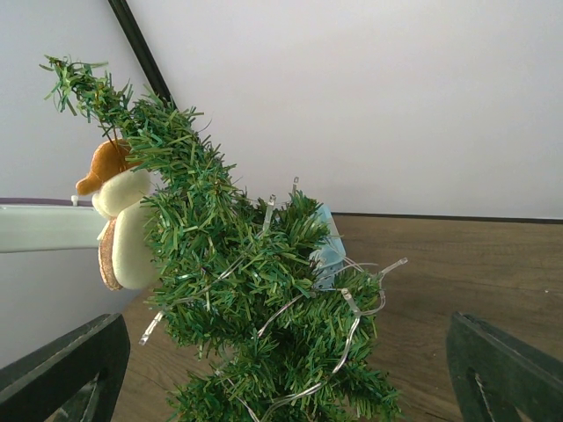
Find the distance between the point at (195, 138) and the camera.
I'd say 248mm.
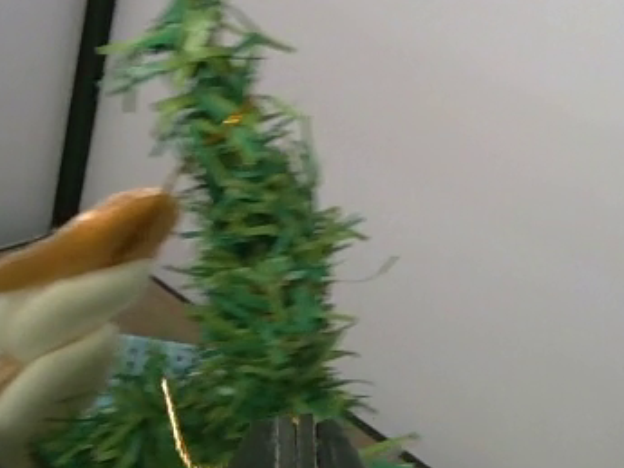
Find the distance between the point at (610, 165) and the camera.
I'd say 619mm.
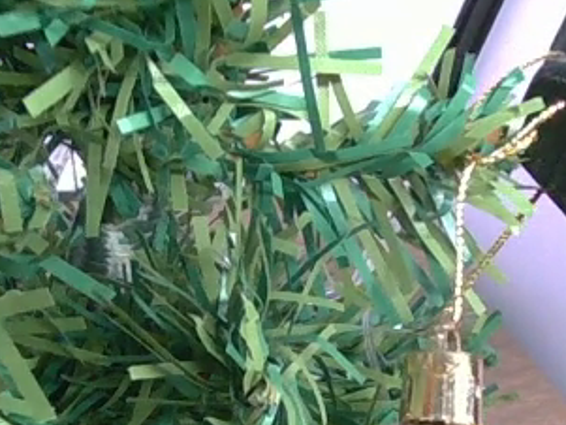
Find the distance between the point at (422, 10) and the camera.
I'd say 795mm.
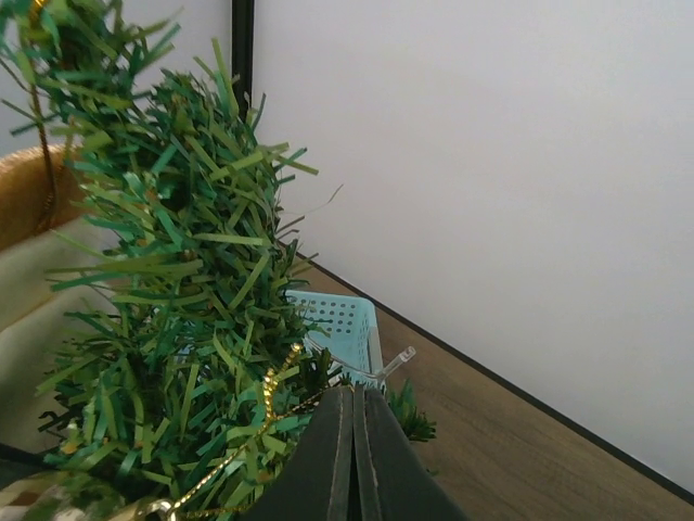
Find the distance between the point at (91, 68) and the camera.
I'd say 79mm.
